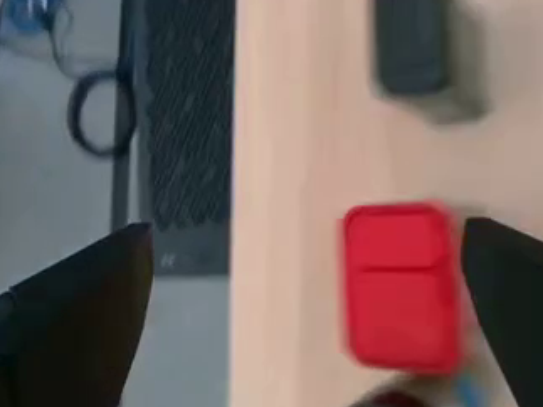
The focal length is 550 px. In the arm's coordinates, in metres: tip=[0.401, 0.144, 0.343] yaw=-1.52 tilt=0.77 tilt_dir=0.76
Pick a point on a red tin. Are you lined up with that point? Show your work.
Red tin: pixel (400, 283)
Going straight down, the gripper lands at: (496, 257)
Offset right in the picture ≈ -0.022 m
Offset up in the picture ≈ -0.011 m
Picture right, in the arm's axes = (cos(yaw), sin(yaw)) = (cos(-1.52), sin(-1.52)) = (0.051, -0.999)
Picture up, in the arm's axes = (-sin(yaw), cos(yaw)) = (0.999, 0.051)
Move = offset right × picture right + offset up × picture up = -0.022 × (0.051, -0.999) + (-0.011) × (0.999, 0.051) = (-0.012, 0.021) m
New position = tip + move = (0.401, 0.144) + (-0.012, 0.021) = (0.389, 0.165) m
Distance to move = √((-0.012)² + 0.021²) = 0.024 m
Lined up (within 0.02 m)? 0.024 ≥ 0.02, so no
